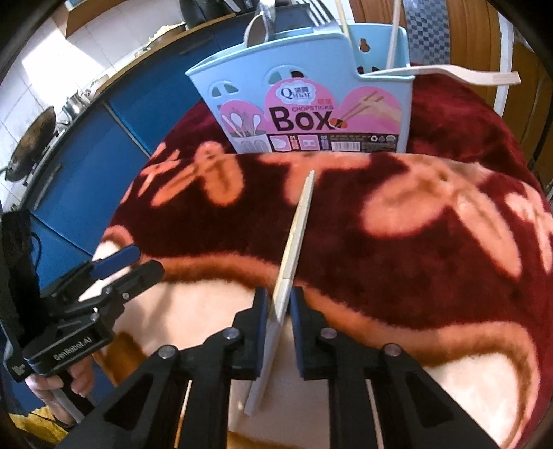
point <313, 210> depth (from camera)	15.1 centimeters
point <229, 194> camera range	18.6 centimeters
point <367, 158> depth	15.8 centimeters
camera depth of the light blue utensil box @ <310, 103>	14.0 centimeters
